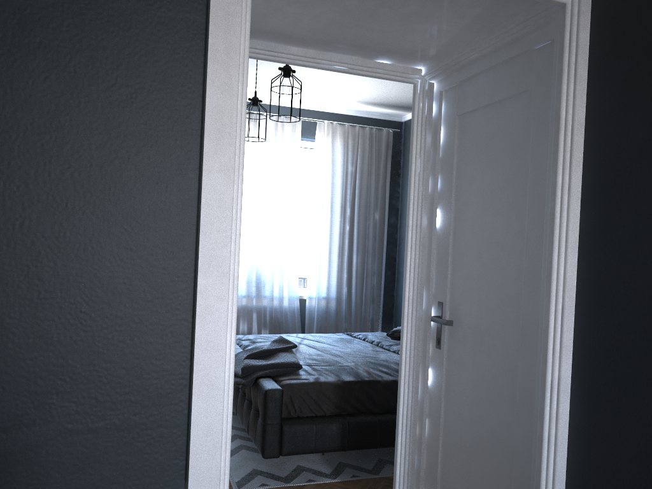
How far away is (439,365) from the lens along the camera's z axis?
2.49 meters

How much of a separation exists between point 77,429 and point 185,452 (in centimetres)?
26

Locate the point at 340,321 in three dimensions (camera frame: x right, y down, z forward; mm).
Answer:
(161, 770, 6362)

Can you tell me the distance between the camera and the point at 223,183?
53.7 inches

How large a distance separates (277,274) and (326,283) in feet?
1.91

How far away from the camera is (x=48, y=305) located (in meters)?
1.28

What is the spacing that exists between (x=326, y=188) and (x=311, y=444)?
347 centimetres

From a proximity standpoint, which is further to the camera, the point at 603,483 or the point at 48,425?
the point at 603,483

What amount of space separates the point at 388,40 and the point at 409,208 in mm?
755

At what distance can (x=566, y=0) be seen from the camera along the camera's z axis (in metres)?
1.72

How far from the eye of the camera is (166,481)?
137 centimetres

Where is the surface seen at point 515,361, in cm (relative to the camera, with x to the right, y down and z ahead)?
(68, 39, 202)

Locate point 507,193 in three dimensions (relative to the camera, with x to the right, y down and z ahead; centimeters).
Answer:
(68, -22, 211)

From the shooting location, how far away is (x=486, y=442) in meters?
2.16

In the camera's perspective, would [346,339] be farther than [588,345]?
Yes

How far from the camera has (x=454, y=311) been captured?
2412mm

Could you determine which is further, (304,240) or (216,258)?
(304,240)

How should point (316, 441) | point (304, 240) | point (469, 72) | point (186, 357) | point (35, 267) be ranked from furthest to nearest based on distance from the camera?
point (304, 240), point (316, 441), point (469, 72), point (186, 357), point (35, 267)

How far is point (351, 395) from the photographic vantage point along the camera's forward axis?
11.6 ft

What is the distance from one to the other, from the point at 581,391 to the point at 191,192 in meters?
1.27

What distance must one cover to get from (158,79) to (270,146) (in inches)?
189

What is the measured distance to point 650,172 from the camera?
1.50 meters

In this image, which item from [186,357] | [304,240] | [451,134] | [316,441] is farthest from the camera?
[304,240]
